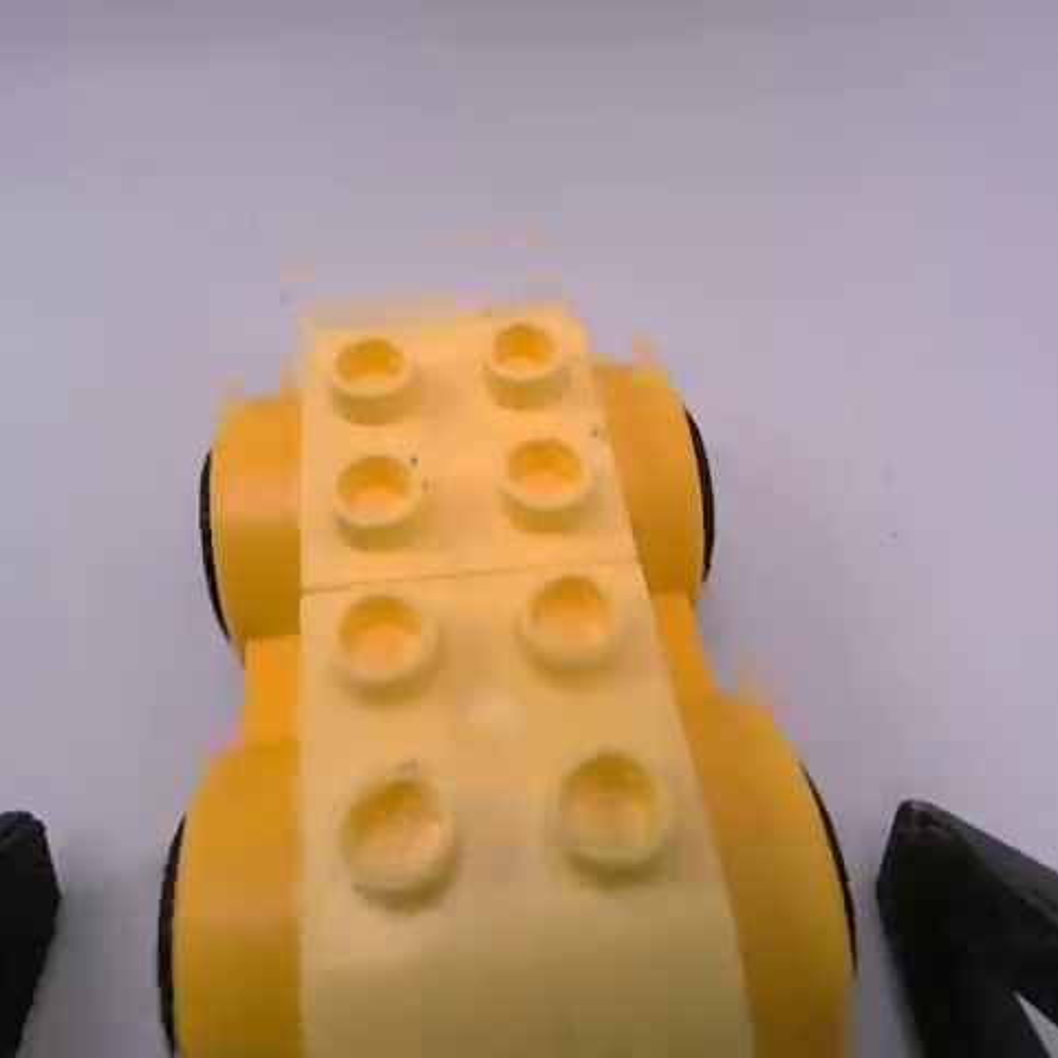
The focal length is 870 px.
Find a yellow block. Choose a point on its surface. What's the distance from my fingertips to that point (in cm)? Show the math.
Where the fingertips would meet: pixel (465, 856), depth ≈ 9.5 cm
Yellow block: pixel (512, 893), depth ≈ 6.2 cm
Forward = object depth - fingertip depth = 6.2 - 9.5 = -3.3 cm
Right of the fingertips ≈ 0.3 cm
Down from the fingertips ≈ -0.9 cm
Straight-line distance = √(forward² + right² + down²) = √((-3.3)² + 0.3² + (-0.9)²) = 3.4 cm
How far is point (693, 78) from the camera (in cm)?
21.1
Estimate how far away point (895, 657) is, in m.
0.12
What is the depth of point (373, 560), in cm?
7.9
